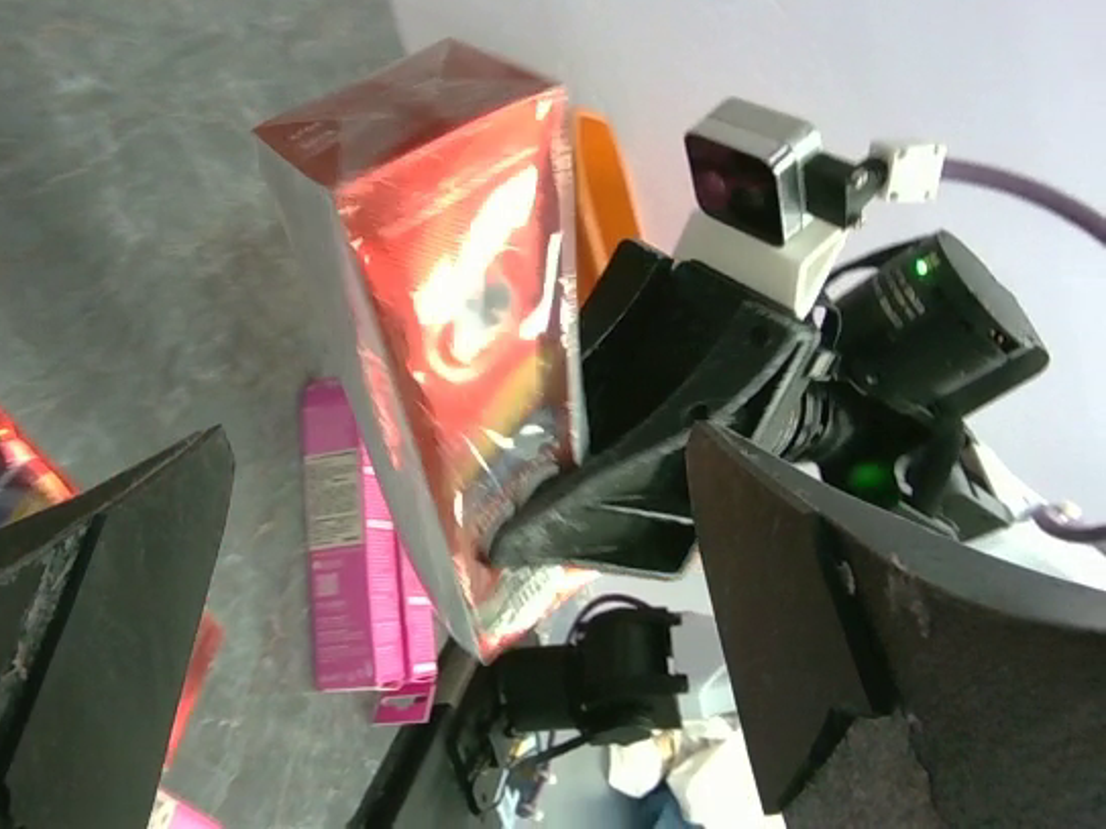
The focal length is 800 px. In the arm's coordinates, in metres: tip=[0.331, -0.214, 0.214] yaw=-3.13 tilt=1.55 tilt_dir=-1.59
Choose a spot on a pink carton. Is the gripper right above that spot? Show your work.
Pink carton: pixel (353, 532)
Spot straight below the gripper: left of the image
Offset right in the image ~ 0.228 m
Offset up in the image ~ 0.109 m
Image right, in the arm's axes = (cos(yaw), sin(yaw)) = (cos(-3.13), sin(-3.13)) = (-1.000, -0.012)
Image up, in the arm's axes = (-sin(yaw), cos(yaw)) = (0.012, -1.000)
Move = offset right * image right + offset up * image up = 0.228 * (-1.000, -0.012) + 0.109 * (0.012, -1.000) = (-0.227, -0.112) m
Goal = tip + move = (0.331, -0.214) + (-0.227, -0.112) = (0.104, -0.326) m
Length of the move = sqrt((-0.227)**2 + (-0.112)**2) = 0.253 m
Lined up (within 0.02 m)? 0.253 >= 0.02, so no
